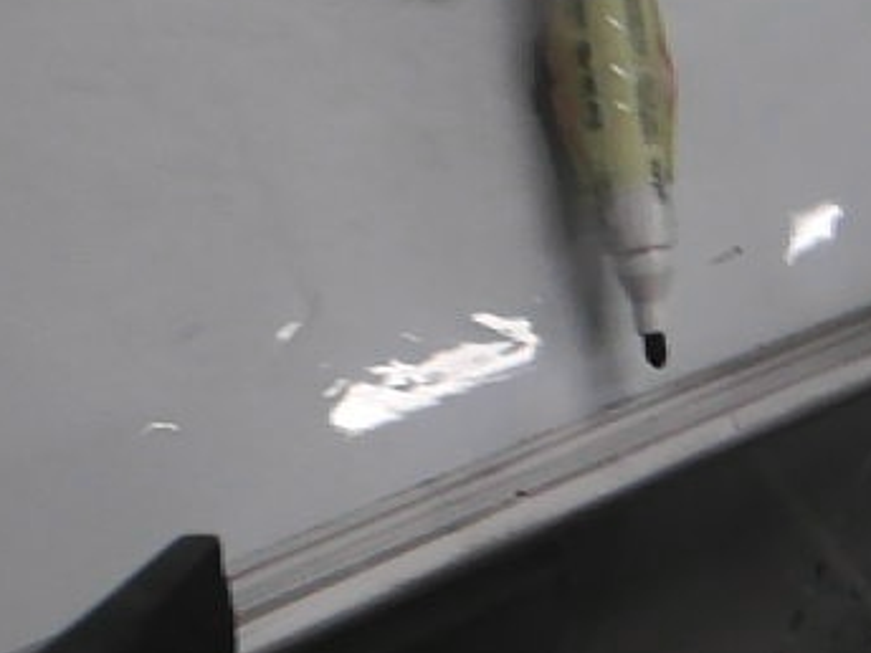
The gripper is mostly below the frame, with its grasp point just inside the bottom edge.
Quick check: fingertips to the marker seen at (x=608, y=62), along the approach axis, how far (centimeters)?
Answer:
That'd be 15.8 cm.
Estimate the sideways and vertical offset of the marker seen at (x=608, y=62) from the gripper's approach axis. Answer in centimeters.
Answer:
It's 0.9 cm right and 2.3 cm up in the gripper's frame.
